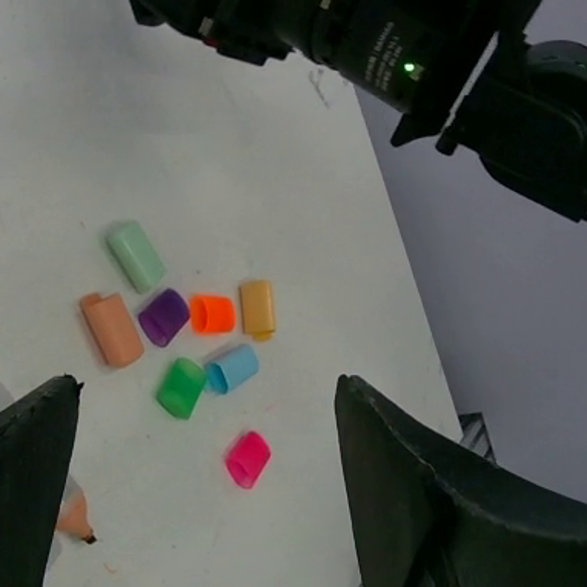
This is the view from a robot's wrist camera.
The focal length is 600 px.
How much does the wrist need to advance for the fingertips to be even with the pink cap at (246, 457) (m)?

Roughly 0.104 metres.

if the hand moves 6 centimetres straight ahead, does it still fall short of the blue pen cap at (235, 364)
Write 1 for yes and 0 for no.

1

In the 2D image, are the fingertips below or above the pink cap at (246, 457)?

Above.

